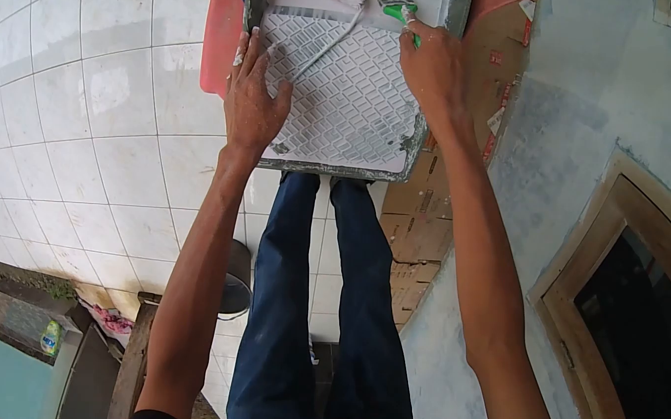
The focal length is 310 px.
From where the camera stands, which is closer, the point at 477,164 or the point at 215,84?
the point at 477,164

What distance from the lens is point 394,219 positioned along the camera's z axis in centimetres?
115.0

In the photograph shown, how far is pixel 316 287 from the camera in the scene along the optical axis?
135.3 cm

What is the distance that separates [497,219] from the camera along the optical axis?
28.3cm

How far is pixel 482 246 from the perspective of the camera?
0.28m

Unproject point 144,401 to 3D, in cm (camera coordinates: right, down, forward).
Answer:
(-17.2, 16.9, 19.2)

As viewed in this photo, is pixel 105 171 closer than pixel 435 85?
No

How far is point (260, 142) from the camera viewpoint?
0.34 metres

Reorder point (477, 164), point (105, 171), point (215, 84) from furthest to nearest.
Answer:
1. point (105, 171)
2. point (215, 84)
3. point (477, 164)

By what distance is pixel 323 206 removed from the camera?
3.697ft

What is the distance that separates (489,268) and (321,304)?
4.032 ft

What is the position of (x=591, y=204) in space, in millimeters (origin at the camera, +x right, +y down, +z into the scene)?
(604, -24, 531)

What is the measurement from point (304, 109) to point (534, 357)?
2.694 ft

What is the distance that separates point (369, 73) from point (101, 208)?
1.20 meters

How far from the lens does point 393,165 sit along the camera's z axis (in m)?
0.52

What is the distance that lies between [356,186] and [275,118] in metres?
0.55

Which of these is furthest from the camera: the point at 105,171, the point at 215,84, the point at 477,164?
the point at 105,171

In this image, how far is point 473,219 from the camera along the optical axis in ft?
0.94

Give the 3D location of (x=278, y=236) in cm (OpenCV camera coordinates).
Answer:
(-11.5, 5.3, 60.7)

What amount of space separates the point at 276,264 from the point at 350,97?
1.072 ft

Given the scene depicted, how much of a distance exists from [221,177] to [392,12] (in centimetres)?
30.0

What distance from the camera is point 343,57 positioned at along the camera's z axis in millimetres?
404
